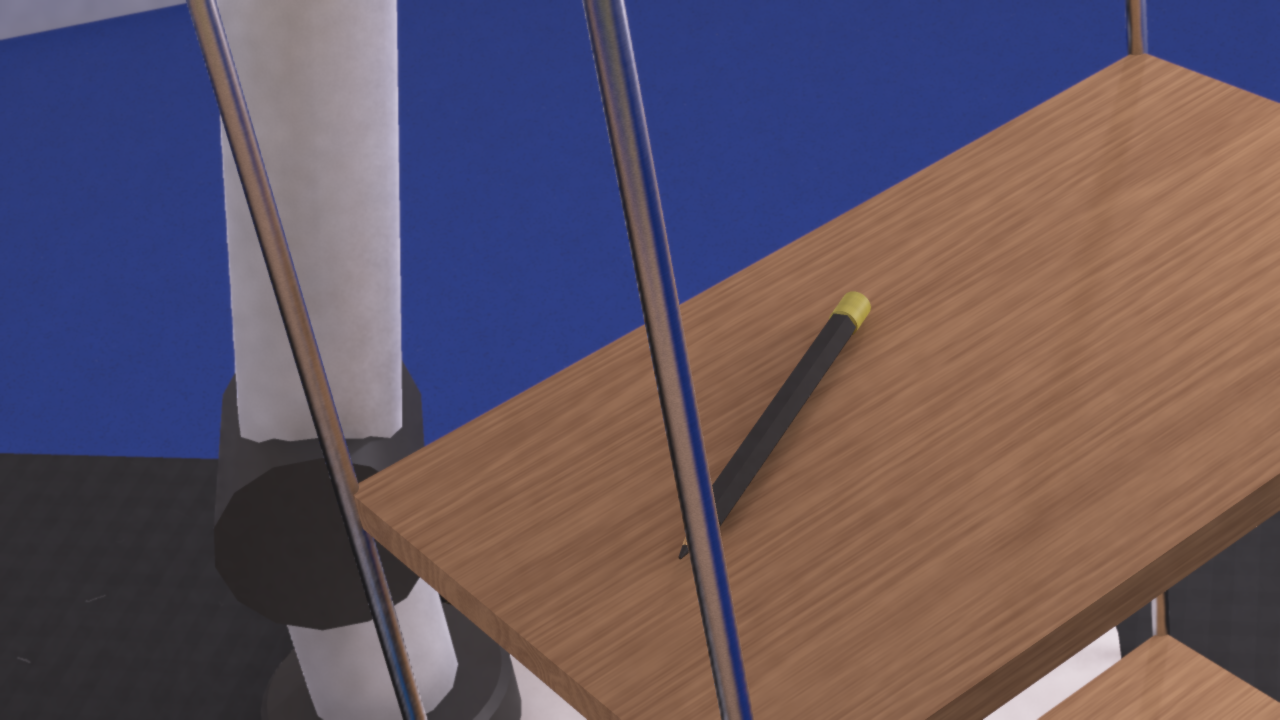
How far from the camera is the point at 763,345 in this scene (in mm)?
777

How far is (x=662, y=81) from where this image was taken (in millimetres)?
3292

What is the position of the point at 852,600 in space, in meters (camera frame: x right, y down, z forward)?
(0.062, 0.070, 0.662)

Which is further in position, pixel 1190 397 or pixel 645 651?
pixel 1190 397

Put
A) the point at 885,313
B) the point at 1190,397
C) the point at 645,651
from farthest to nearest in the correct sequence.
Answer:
the point at 885,313
the point at 1190,397
the point at 645,651

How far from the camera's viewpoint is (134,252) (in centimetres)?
312.9

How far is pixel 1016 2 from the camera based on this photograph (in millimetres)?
3317

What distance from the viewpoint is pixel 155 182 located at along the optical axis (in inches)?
129.48

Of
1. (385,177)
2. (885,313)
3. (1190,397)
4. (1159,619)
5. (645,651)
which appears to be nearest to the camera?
(645,651)

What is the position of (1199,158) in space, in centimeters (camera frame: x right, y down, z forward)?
(20.5, -7.4, 83.1)

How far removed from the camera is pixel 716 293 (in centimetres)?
80.8

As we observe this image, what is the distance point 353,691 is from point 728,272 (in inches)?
71.49

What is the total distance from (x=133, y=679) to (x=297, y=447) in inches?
11.08

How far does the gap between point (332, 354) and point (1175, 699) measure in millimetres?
416

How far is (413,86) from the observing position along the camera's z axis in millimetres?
3408

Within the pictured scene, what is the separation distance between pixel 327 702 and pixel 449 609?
0.09 m

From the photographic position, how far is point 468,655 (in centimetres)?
111.3

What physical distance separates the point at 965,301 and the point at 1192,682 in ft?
1.14

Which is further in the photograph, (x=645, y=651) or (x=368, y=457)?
(x=368, y=457)

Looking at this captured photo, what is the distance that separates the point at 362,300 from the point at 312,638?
0.611ft

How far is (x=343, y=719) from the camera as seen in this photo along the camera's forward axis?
1078 mm

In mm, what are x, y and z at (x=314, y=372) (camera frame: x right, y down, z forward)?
(-103, 4, 716)

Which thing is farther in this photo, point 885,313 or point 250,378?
point 250,378
